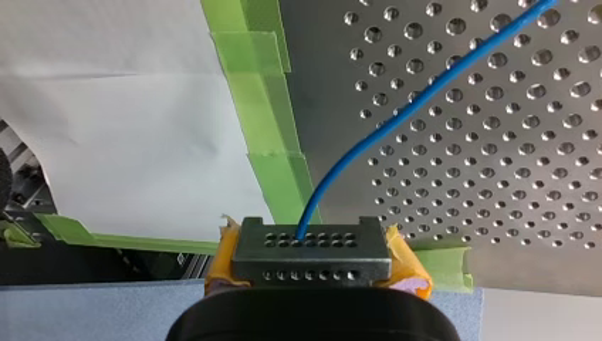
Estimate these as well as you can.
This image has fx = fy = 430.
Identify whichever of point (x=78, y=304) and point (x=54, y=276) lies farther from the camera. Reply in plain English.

Point (x=54, y=276) lies farther out.

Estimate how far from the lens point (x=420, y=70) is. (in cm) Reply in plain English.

Looks like 23.3 centimetres.

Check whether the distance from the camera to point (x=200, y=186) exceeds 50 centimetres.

No

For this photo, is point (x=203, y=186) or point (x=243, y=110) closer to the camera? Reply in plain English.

It looks like point (x=243, y=110) is nearer.

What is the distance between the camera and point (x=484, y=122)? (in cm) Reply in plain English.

Around 24.8 centimetres.

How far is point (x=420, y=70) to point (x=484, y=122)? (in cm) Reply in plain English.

Estimated: 5.1 centimetres.

